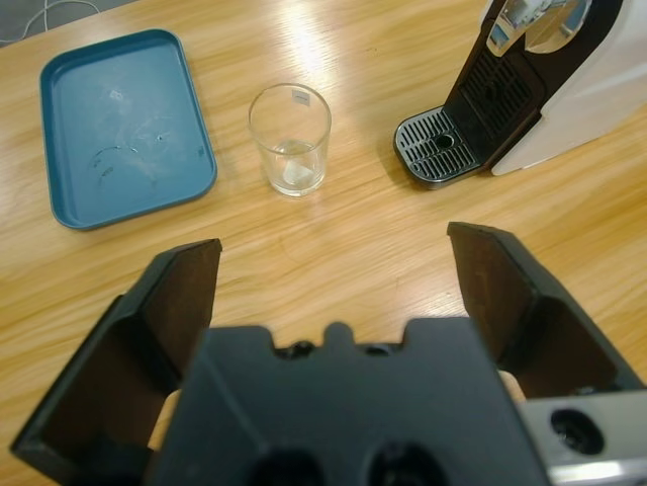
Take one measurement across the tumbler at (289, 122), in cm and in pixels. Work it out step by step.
Real size ≈ 10.4 cm
Edge pixels: (289, 83), (289, 195)
Size in pixels = 195 - 83 = 112 px
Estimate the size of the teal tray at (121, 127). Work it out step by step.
Real size ≈ 17.3 cm
Edge pixels: (44, 150), (198, 105)
Size in pixels = sqrt((198 - 44)^2 + (150 - 105)^2) = 160 px
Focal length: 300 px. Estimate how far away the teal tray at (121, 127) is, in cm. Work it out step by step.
Depth = focal length * real size / size in pixels = 300 * 17.3 / 160 = 32.4 cm
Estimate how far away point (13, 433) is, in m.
0.26
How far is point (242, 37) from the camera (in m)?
0.38
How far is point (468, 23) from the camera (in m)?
0.41
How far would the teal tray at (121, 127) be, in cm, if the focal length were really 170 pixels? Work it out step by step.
Depth = focal length * real size / size in pixels = 170 * 17.3 / 160 = 18.4 cm
